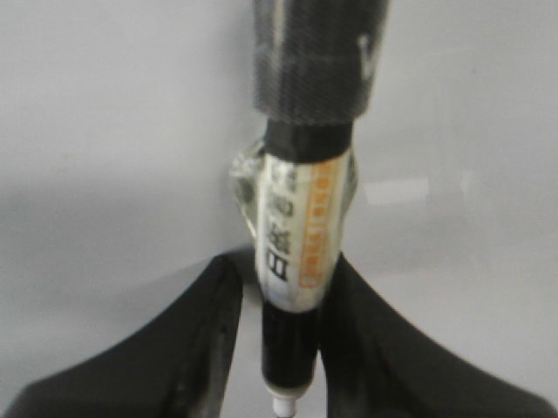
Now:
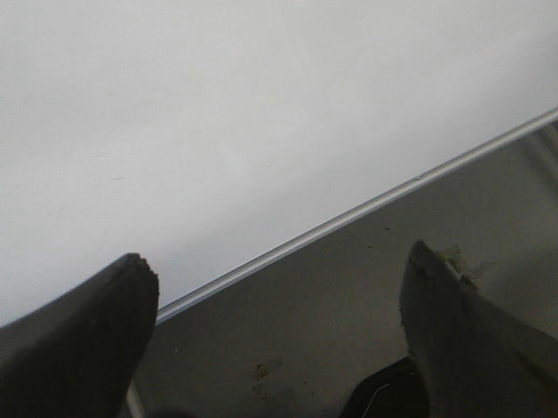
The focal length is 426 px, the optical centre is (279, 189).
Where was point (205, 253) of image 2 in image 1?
out of view
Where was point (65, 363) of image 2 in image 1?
on the gripper
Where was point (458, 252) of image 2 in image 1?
out of view
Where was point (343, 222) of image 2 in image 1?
out of view
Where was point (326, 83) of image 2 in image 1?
out of view
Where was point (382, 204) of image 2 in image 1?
out of view
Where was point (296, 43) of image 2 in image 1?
out of view
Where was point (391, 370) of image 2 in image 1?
out of view
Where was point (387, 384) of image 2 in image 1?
out of view
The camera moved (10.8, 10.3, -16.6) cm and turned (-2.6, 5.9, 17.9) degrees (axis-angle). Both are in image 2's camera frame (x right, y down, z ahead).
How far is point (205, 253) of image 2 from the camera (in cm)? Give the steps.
Match in image 1: out of view, so can't triangulate
Estimated depth ≈ 41.9 cm
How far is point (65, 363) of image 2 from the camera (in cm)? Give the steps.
Match in image 1: it moves with the camera, so can't triangulate
Estimated depth ≈ 7.7 cm
